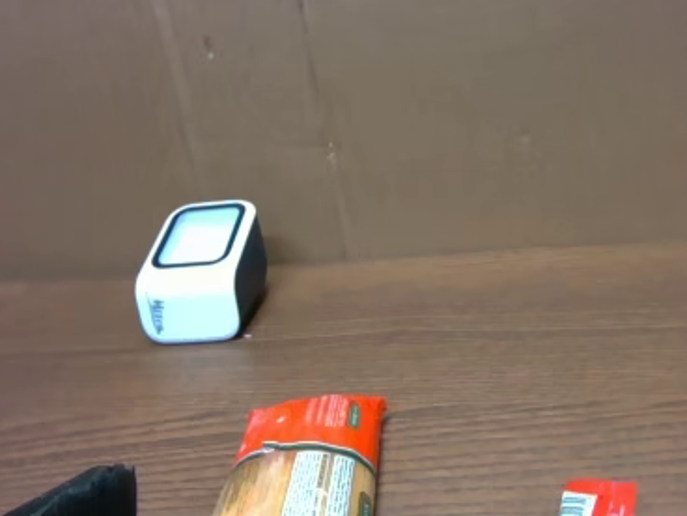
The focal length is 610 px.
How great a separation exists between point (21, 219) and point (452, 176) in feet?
1.64

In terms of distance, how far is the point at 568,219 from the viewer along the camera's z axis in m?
0.59

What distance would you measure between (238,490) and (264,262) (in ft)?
1.03

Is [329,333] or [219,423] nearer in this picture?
[219,423]

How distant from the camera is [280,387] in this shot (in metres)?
0.46

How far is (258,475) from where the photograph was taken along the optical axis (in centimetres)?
32.5

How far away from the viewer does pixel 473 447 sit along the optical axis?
0.36m

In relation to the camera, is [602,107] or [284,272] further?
[284,272]

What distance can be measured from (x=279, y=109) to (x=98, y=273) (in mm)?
305

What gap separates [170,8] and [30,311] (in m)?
0.34

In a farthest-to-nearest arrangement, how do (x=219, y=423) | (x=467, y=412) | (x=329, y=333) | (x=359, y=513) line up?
(x=329, y=333) → (x=219, y=423) → (x=467, y=412) → (x=359, y=513)

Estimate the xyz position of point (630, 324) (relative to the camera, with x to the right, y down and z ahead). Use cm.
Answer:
(22.5, 5.2, 44.8)

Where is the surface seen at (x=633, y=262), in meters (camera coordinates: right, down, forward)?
(0.275, 0.004, 0.543)

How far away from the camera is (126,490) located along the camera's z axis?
3.89 inches

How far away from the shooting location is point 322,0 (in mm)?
568

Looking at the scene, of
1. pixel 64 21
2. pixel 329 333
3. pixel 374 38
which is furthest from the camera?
pixel 64 21

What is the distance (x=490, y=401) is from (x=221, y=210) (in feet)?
1.06

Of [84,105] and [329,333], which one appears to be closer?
[329,333]

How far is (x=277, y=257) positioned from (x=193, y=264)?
6.11 inches

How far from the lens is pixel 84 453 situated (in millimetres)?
432

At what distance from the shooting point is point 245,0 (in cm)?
58.6

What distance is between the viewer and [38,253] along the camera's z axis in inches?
30.17

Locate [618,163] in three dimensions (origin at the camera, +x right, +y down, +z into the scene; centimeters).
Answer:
(26.7, -9.2, 55.8)
